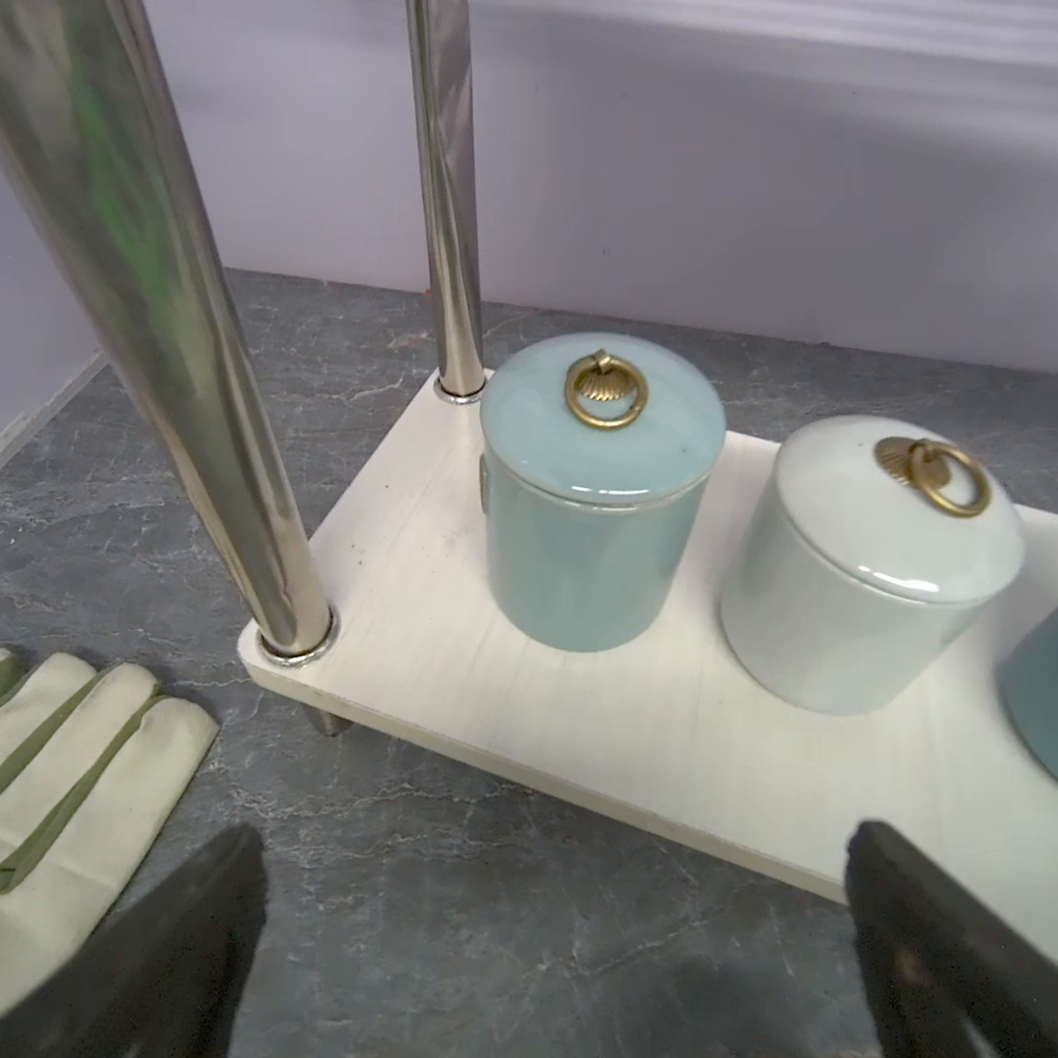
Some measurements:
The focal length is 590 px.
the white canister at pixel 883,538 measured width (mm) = 97
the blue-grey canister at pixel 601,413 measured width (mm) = 71
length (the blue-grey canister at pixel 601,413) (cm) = 11.0
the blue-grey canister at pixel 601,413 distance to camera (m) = 0.181
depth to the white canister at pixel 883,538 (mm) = 171
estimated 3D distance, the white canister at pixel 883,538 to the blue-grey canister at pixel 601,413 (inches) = 3.5
